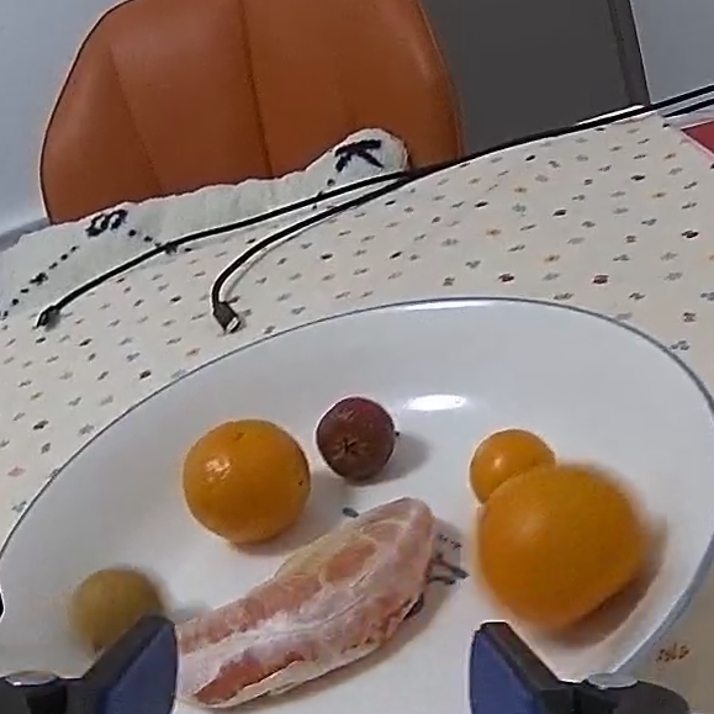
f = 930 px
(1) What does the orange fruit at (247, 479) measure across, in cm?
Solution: ~3.9 cm.
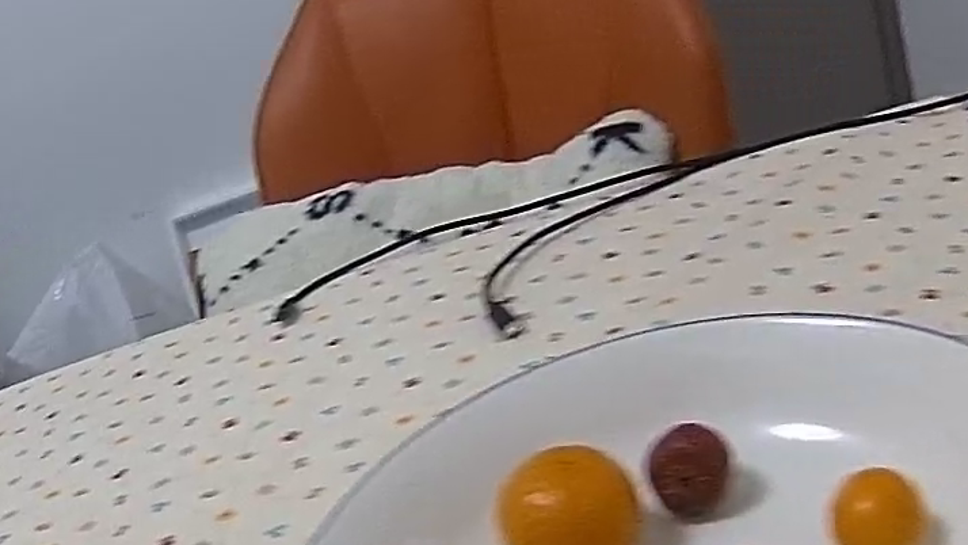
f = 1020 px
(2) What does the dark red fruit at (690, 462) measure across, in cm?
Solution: ~2.5 cm.
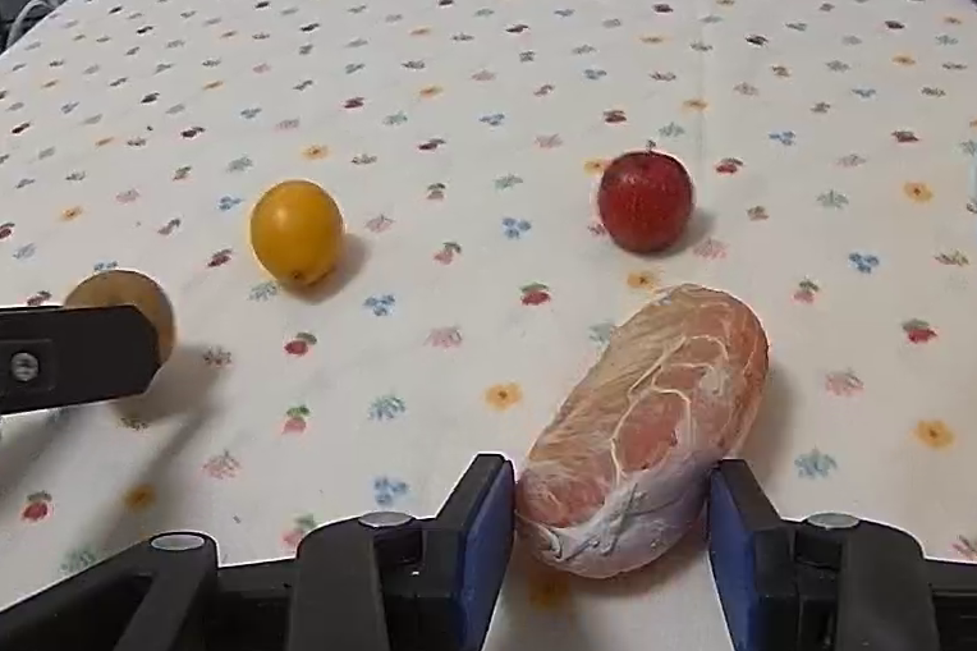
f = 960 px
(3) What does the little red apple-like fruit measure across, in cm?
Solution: ~2.3 cm.
